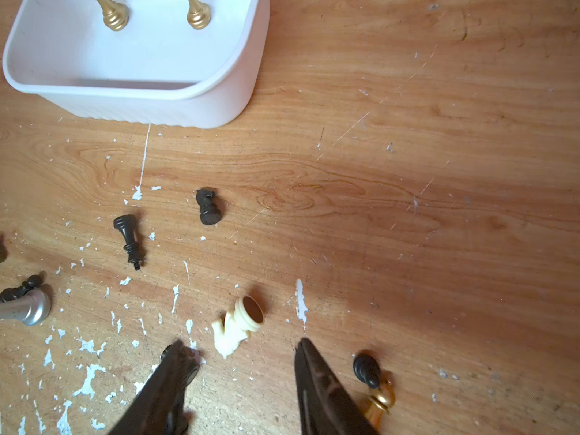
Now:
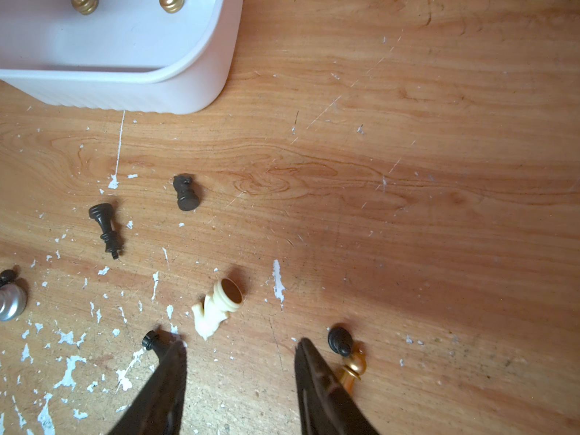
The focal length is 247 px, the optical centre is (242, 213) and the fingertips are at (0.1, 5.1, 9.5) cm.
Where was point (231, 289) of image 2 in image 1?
[251, 306]
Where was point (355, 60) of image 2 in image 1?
[384, 76]
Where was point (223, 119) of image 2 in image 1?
[247, 134]
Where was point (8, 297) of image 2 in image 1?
[34, 302]
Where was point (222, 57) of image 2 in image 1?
[249, 74]
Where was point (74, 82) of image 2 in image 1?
[104, 97]
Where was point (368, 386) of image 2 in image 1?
[396, 420]
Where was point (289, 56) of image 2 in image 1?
[316, 72]
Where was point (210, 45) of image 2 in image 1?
[238, 63]
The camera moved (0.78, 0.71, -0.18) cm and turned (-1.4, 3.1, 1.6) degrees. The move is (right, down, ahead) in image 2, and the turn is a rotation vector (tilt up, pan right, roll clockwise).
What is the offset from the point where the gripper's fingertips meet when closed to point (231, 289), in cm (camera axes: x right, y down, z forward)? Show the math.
In image 1: (251, 306)
Lens distortion: small
Without the rotation = (251, 306) rotated by (1.4, -3.1, -1.6) degrees = (240, 299)
Disparity in y = 299 - 289 = 10 px
Pixels from centre = 299 - 213 = 86 px
Depth = (focal length * move down - pixels from centre * move ahead) / disparity = (247 * 0.71 - 86 * (-0.18)) / 10 = (175.37 - (-15.48)) / 10 = 190.85 / 10 = 19.1 cm
Right of the camera ~ -0.9 cm
Down from the camera ~ 5.4 cm
Offset = (right, down, depth) - fingertips = (-0.9, 5.4, 19.1) - (0.1, 5.1, 9.5) = (-1.0, 0.3, 9.6) cm
Between the fingers? no
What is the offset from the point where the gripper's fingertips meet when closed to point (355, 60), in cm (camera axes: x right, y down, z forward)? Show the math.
In image 1: (384, 76)
Lens distortion: small
Without the rotation = (384, 76) rotated by (1.4, -3.1, -1.6) degrees = (365, 68)
Disparity in x = 365 - 355 = 10 px
Pixels from centre = 365 - 242 = 123 px
Depth = (focal length * move right - pixels from centre * move ahead) / disparity = (247 * 0.78 - 123 * (-0.18)) / 10 = (192.66 - (-22.14)) / 10 = 214.8 / 10 = 21.5 cm
Right of the camera ~ 9.8 cm
Down from the camera ~ -12.5 cm
Offset = (right, down, depth) - fingertips = (9.8, -12.5, 21.5) - (0.1, 5.1, 9.5) = (9.7, -17.6, 12.0) cm
Between the fingers? no
